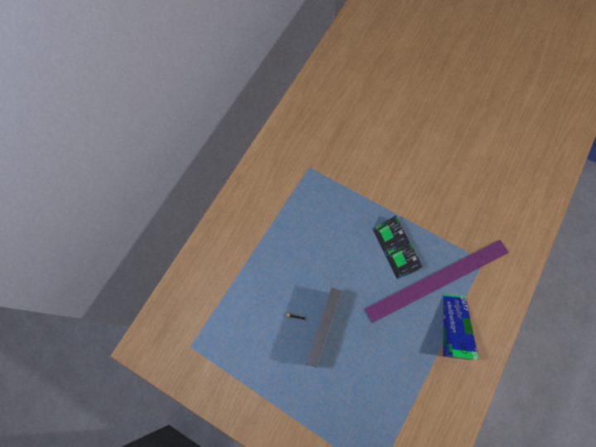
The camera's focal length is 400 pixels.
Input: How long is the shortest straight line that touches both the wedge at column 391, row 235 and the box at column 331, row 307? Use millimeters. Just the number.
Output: 113
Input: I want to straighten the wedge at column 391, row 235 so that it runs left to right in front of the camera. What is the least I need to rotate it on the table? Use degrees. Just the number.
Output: 68
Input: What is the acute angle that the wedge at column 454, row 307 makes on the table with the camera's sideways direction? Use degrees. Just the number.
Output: 83
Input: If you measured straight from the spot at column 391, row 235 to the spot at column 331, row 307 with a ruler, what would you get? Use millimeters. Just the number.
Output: 194
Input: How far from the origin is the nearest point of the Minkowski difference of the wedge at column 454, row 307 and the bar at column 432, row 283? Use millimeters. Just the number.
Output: 12
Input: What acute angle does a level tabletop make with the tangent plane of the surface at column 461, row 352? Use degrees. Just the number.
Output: 27
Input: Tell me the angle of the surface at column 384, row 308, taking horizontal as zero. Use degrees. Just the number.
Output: 0
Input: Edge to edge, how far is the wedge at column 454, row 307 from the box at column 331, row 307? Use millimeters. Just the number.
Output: 190
